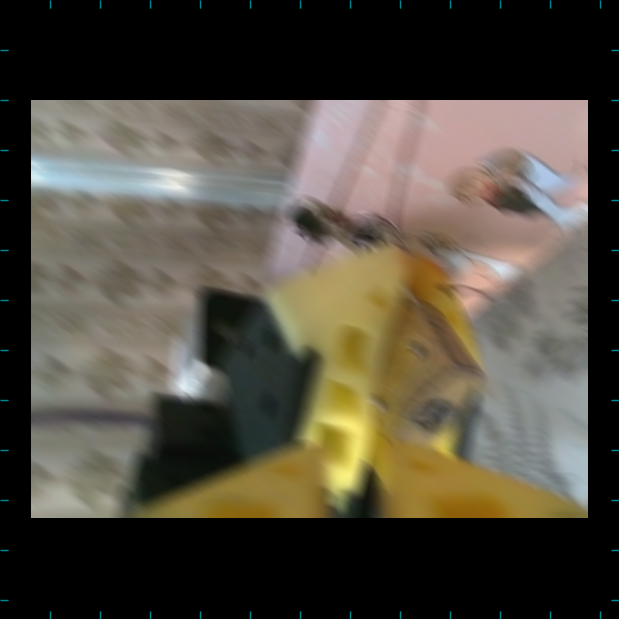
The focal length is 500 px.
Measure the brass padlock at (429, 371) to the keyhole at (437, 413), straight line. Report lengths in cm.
1.0

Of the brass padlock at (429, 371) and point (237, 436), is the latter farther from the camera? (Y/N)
Y

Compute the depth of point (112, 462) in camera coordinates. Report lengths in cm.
71.0

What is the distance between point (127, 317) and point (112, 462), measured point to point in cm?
20.8

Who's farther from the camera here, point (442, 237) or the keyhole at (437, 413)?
point (442, 237)

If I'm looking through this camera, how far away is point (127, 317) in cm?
78.2

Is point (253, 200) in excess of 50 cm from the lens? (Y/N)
Y

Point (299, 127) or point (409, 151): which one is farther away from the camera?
point (299, 127)

